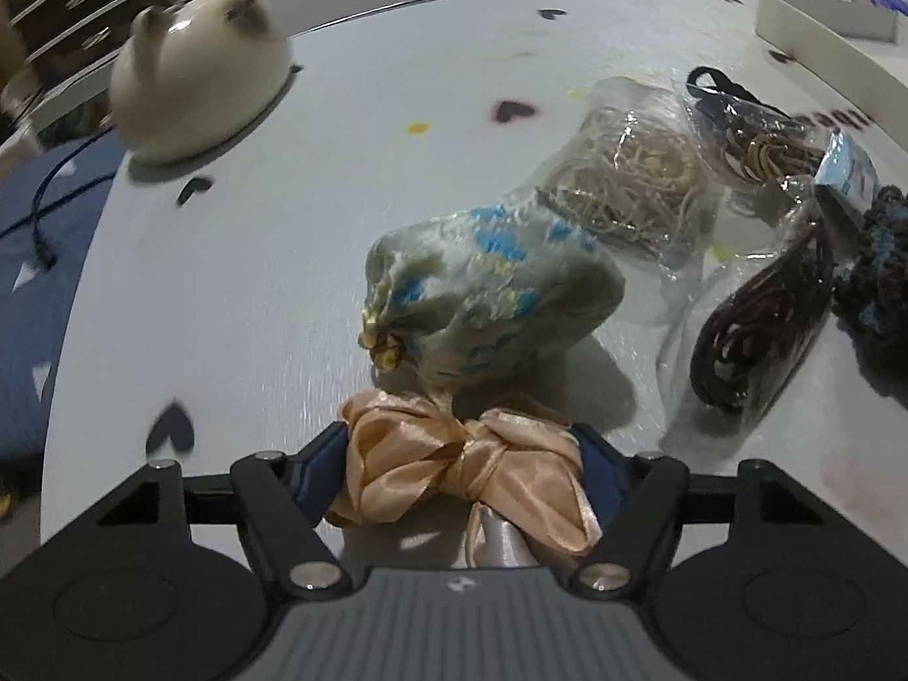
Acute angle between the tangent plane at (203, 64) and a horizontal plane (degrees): 73 degrees
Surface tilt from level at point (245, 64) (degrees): 84 degrees
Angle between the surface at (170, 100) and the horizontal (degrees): 82 degrees
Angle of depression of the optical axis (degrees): 57 degrees
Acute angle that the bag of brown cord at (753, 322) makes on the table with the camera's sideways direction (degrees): 40 degrees
